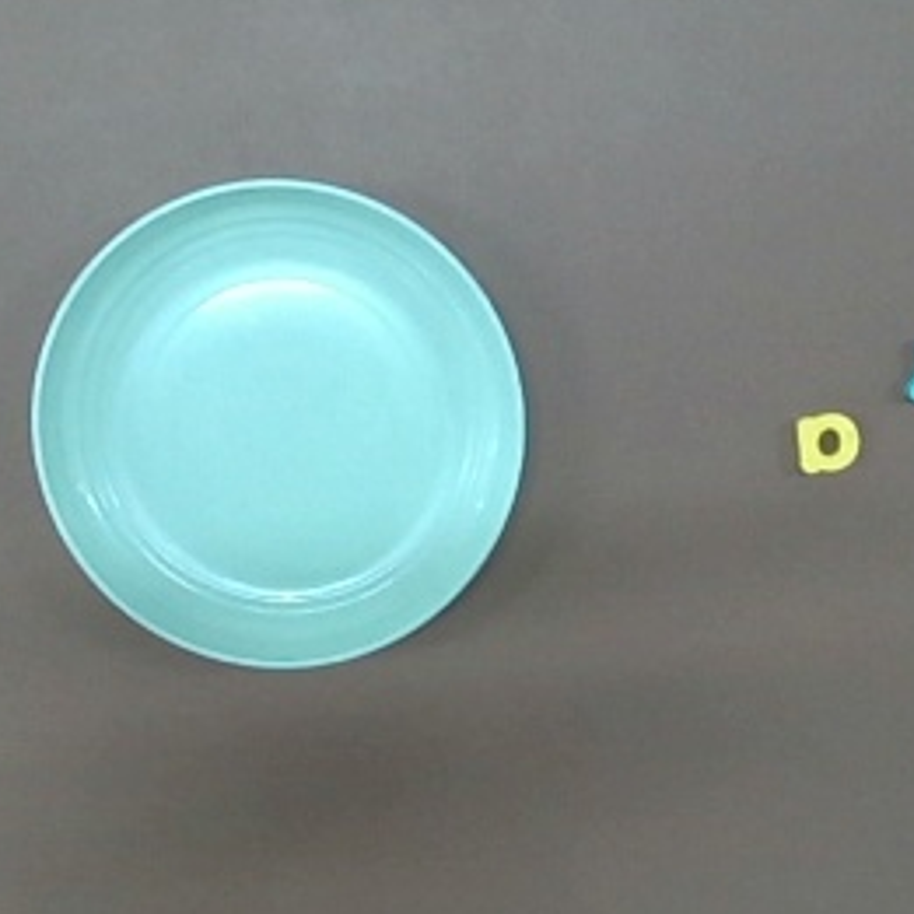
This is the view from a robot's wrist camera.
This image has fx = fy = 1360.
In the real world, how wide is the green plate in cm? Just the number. 19.9
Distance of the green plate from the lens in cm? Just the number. 56.1
